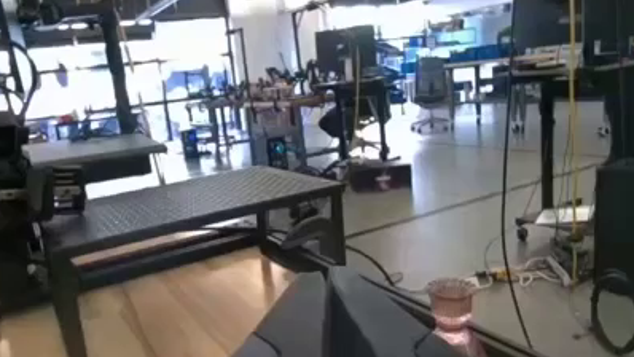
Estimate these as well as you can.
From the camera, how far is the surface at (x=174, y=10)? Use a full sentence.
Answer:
In this image, the depth of the surface at (x=174, y=10) is roughly 550.0 centimeters.
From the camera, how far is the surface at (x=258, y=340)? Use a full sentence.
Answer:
In this image, the depth of the surface at (x=258, y=340) is roughly 7.0 centimeters.
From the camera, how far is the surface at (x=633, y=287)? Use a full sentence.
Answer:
In this image, the depth of the surface at (x=633, y=287) is roughly 187.1 centimeters.
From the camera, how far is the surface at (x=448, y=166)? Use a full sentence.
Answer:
In this image, the depth of the surface at (x=448, y=166) is roughly 523.1 centimeters.
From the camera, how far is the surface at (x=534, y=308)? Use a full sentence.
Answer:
In this image, the depth of the surface at (x=534, y=308) is roughly 229.1 centimeters.
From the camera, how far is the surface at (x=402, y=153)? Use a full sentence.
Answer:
In this image, the depth of the surface at (x=402, y=153) is roughly 568.9 centimeters.
